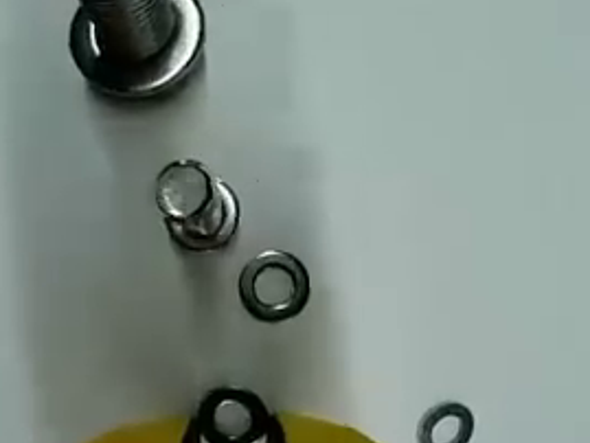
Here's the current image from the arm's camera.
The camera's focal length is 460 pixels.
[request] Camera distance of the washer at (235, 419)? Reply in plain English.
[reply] About 0.121 m.
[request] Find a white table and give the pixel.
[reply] (538, 23)
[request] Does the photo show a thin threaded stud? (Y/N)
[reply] Y.
